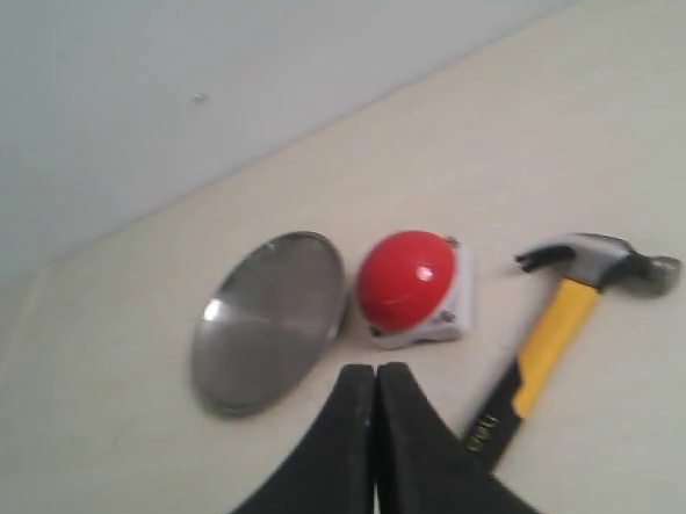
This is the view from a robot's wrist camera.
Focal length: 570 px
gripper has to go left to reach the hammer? No
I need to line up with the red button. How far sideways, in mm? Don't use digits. Right thirty-one millimetres
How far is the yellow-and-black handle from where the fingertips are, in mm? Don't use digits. Two hundred ninety-eight millimetres
